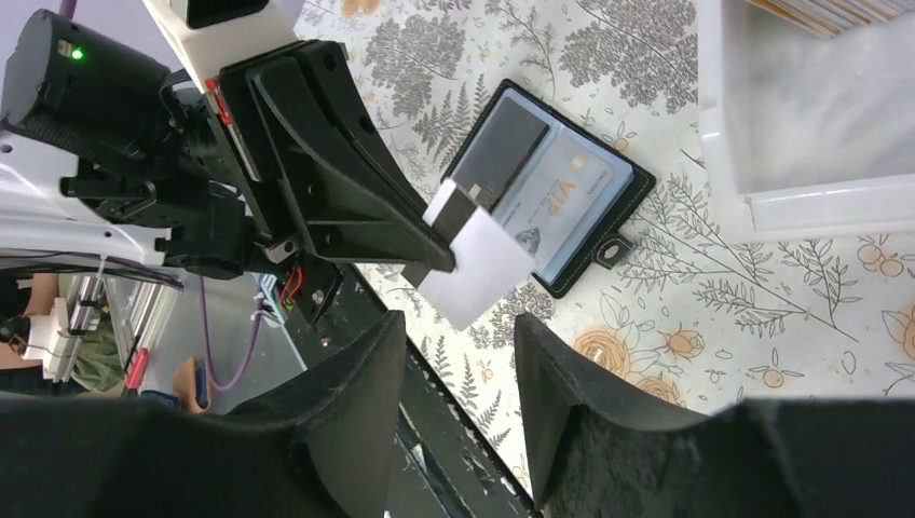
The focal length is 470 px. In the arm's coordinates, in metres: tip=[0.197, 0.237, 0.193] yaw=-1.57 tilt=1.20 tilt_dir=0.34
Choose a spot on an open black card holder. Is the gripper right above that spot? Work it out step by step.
Open black card holder: pixel (572, 189)
Spot straight below the gripper: (654, 339)
Offset right in the image ≈ -0.043 m
Offset up in the image ≈ 0.104 m
Image right, in the arm's axes = (cos(yaw), sin(yaw)) = (cos(-1.57), sin(-1.57)) = (0.001, -1.000)
Image up, in the arm's axes = (-sin(yaw), cos(yaw)) = (1.000, 0.001)
Move = offset right × image right + offset up × image up = -0.043 × (0.001, -1.000) + 0.104 × (1.000, 0.001) = (0.104, 0.043) m
New position = tip + move = (0.197, 0.237) + (0.104, 0.043) = (0.301, 0.280) m
Distance to move = √(0.104² + 0.043²) = 0.113 m
Lined up (within 0.02 m)? 0.113 ≥ 0.02, so no
